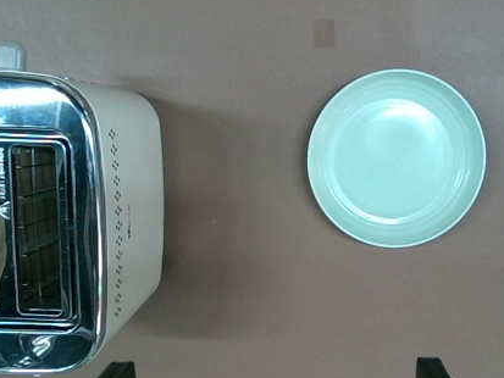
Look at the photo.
If a crop mistakenly cut the toaster at (67,149) out of the photo, which half was kept, left or right?
A) right B) left
A
Which side should I shove the toaster at (67,149) from, left or right, so it slides out of the frame across the closer side edge?
A) left B) right
B
